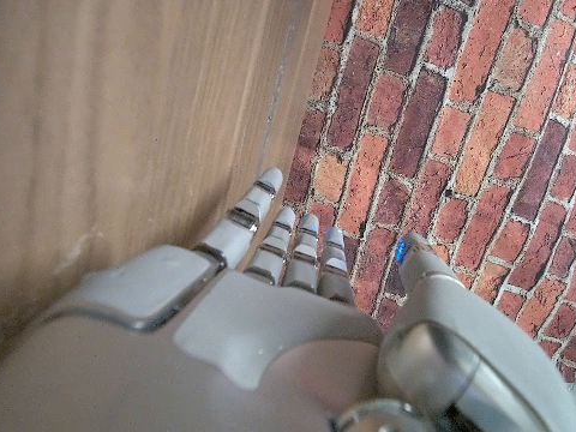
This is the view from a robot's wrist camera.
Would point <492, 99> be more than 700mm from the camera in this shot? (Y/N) N
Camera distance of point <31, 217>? 72mm
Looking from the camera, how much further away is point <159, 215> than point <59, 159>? 50mm
